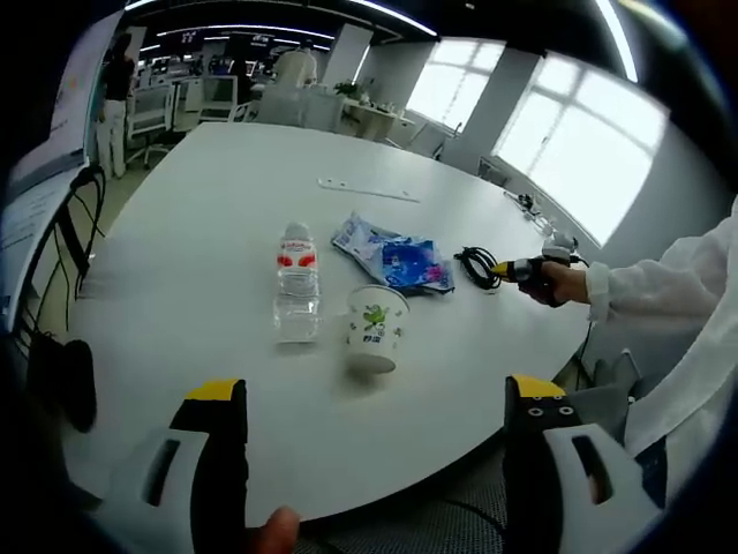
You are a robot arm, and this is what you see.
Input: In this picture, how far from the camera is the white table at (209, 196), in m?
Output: 0.369 m
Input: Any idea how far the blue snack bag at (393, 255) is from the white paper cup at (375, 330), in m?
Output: 0.160 m
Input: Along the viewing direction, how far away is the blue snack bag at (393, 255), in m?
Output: 0.369 m
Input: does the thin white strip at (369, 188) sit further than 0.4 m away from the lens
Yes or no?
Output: yes
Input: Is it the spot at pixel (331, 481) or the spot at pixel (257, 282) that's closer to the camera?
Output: the spot at pixel (331, 481)
